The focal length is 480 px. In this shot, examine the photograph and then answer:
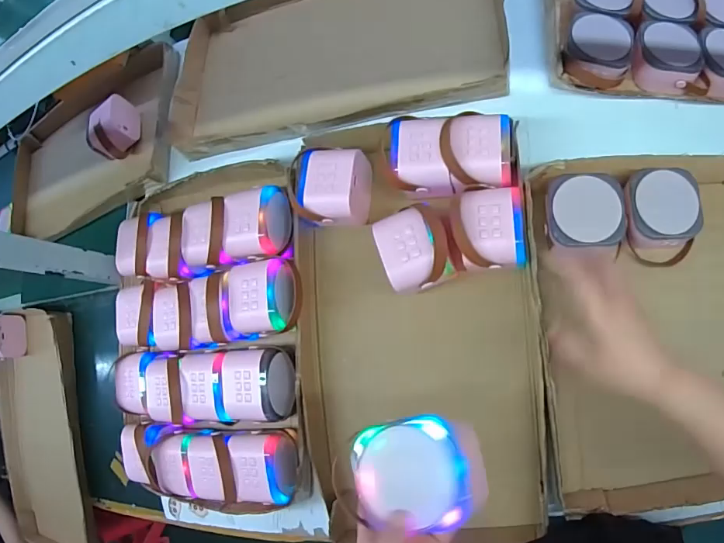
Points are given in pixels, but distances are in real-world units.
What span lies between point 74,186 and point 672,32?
96.1cm

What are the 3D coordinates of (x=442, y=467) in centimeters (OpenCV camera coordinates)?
(5.3, 13.9, 31.8)

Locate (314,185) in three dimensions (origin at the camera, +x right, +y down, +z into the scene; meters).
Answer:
(-0.060, -0.103, 0.573)

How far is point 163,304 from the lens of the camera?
24.52 inches

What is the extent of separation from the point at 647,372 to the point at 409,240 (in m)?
0.29

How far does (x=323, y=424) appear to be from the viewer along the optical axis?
0.60 metres

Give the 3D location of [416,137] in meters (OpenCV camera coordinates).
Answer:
(0.057, -0.157, 0.543)

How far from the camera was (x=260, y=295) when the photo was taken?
57.1 centimetres

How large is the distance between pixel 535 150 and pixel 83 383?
88.0 centimetres

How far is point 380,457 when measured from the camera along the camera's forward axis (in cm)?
33.9

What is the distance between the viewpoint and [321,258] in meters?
0.65

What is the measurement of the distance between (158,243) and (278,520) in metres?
0.41

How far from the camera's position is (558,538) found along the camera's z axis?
46.5 centimetres

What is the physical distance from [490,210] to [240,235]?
0.30 meters

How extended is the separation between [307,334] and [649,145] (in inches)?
20.32

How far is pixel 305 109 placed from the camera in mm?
665

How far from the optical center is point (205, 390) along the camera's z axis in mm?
577

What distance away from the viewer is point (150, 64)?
76.5cm
